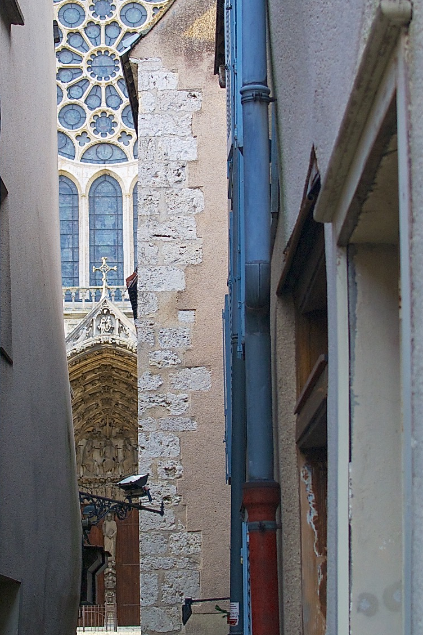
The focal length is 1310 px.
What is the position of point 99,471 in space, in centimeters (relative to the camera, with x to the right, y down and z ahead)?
(-267, 368, 3134)

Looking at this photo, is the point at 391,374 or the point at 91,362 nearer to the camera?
the point at 391,374

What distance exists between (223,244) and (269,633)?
7034 mm

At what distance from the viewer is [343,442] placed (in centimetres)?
287

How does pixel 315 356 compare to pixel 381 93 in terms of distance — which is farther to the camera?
pixel 315 356

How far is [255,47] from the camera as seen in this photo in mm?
5094

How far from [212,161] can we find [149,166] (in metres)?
0.55

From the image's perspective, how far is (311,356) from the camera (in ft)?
14.8

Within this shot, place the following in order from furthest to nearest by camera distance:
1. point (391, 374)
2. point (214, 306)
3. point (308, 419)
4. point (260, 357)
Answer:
point (214, 306), point (260, 357), point (308, 419), point (391, 374)

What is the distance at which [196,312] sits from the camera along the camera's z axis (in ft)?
36.5

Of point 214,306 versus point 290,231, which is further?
point 214,306

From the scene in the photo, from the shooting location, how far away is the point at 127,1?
110 feet

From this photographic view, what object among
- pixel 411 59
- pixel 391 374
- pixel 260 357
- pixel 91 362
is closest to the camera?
pixel 411 59

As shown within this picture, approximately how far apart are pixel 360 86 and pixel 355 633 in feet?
3.79

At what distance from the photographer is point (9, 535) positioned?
766cm

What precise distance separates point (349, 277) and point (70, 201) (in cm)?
2947

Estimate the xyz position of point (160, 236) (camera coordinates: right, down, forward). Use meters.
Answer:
(-0.44, -0.70, 11.32)

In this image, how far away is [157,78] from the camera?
1177 cm

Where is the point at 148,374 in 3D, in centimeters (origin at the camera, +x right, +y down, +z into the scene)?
(-53, 48, 1104)

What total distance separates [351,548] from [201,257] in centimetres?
848

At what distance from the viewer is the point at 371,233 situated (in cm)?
294

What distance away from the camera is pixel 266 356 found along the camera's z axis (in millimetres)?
4833

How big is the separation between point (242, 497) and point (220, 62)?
5922mm
